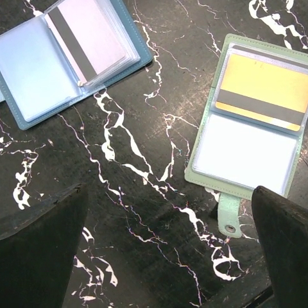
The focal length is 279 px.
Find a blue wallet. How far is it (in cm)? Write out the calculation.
Pixel: (60, 61)
Opposite edges: (20, 23), (66, 107)
Span in pixels = sqrt((66 - 20)^2 + (107 - 23)^2) = 96 px
Real span: about 10.3 cm
Depth = focal length * real span / span in pixels = 279 * 10.3 / 96 = 29.9 cm
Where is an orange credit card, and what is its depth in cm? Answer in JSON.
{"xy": [265, 93], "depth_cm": 27.0}
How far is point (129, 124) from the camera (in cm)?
29.2
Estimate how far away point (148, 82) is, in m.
0.29
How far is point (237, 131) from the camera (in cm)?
27.5
